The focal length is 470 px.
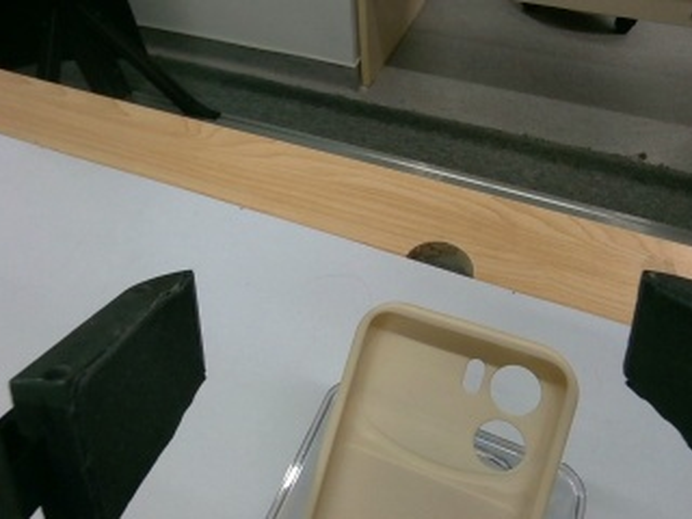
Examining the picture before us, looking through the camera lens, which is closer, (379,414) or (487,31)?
(379,414)

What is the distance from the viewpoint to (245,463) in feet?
0.801

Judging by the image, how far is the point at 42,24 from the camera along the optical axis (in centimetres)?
133.5

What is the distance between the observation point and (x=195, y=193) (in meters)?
0.365

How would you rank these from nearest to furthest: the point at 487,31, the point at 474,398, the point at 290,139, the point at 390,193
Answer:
the point at 474,398 < the point at 390,193 < the point at 290,139 < the point at 487,31

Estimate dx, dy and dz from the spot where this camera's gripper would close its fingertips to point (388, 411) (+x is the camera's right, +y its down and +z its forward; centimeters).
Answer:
(0.2, 5.0, 6.8)

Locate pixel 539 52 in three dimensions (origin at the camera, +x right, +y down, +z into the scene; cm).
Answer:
(66.4, -70.8, 156.6)

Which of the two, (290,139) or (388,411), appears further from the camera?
(290,139)

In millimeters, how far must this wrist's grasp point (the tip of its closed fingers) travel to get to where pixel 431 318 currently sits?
64

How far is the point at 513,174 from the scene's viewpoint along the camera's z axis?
124.3 cm

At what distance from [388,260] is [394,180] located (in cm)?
10.1

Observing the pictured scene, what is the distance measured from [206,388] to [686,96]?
1682mm

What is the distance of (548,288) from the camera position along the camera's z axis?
1.036 ft

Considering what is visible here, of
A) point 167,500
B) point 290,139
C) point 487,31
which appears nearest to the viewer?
point 167,500

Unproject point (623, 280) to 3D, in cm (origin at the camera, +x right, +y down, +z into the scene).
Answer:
(19.1, 1.4, 31.2)

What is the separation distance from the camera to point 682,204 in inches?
44.65

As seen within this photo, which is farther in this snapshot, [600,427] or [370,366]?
[600,427]

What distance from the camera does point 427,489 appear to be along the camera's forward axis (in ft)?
0.570

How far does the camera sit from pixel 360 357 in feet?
0.599

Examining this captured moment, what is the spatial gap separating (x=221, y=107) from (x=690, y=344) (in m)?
1.588

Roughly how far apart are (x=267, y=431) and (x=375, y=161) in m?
1.119

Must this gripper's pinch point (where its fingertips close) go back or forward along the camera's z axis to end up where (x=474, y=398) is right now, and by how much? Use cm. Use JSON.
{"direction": "forward", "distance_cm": 6.2}

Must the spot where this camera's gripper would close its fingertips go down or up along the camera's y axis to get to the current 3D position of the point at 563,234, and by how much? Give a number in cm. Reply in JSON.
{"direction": "up", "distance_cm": 2.7}

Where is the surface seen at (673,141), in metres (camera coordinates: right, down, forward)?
(0.922, -0.332, 1.264)

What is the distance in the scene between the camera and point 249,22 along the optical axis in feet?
4.884

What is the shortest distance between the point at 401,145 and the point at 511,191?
1.125 feet

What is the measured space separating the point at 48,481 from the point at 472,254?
1.013 feet
